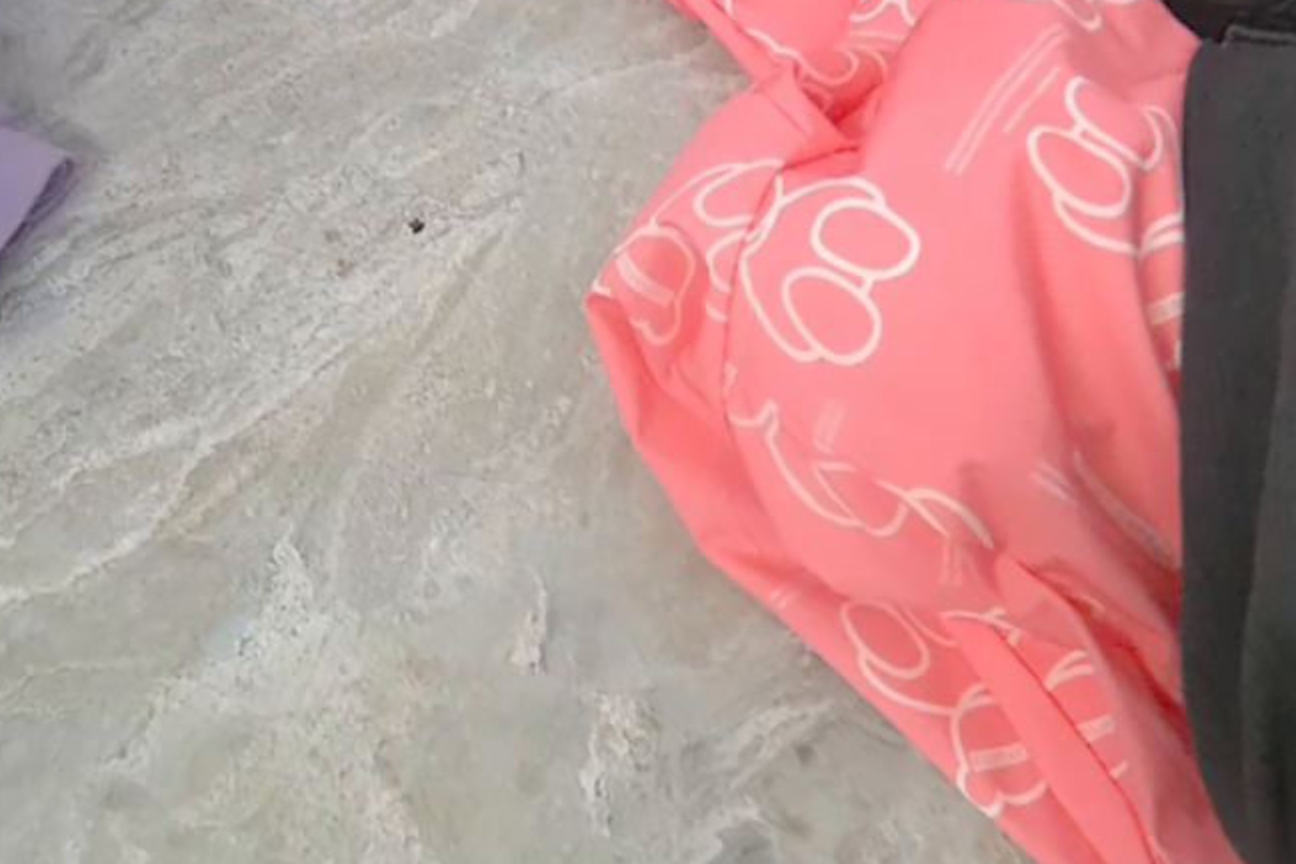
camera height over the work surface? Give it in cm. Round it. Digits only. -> 33
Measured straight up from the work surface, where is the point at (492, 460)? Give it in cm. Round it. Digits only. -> 0
